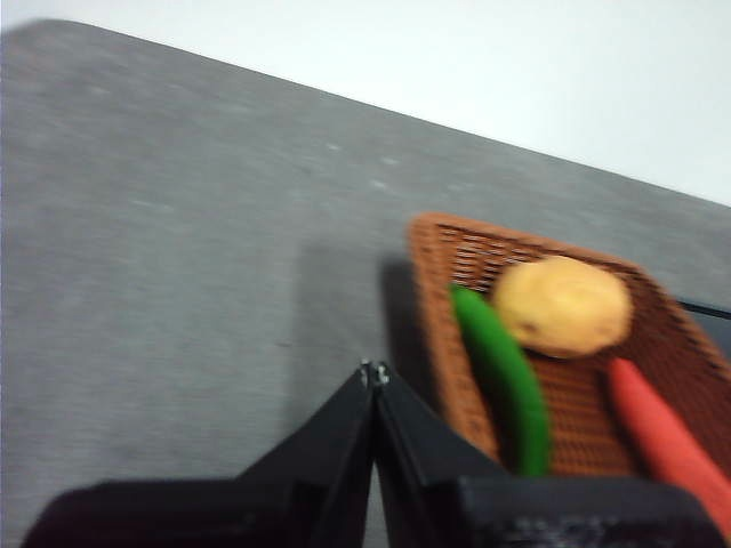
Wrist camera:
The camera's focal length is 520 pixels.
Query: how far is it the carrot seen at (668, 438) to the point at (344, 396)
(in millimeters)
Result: about 245 millimeters
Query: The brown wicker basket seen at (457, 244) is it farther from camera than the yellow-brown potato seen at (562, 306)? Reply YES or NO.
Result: YES
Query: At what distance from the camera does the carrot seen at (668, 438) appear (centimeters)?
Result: about 28.0 centimeters
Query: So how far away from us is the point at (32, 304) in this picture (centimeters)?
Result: about 27.4 centimeters
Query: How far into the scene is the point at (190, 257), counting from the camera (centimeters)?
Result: about 34.8 centimeters
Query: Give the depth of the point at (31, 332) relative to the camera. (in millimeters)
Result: about 260 millimeters
